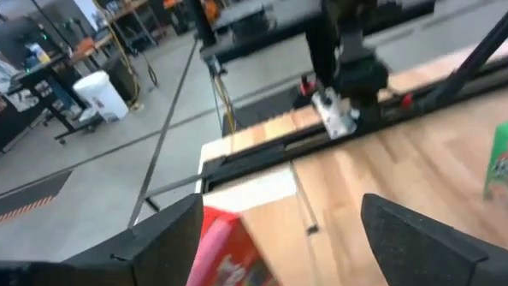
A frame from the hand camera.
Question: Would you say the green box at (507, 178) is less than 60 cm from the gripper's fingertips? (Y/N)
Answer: Y

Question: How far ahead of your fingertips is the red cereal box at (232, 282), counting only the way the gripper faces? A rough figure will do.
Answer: 3 cm

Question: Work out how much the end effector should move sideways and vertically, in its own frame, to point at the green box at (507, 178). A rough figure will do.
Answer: Right 29 cm / down 8 cm

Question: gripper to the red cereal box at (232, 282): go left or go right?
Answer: Left

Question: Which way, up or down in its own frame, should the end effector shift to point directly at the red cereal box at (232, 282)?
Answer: Down

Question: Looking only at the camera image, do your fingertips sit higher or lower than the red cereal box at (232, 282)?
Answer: Higher

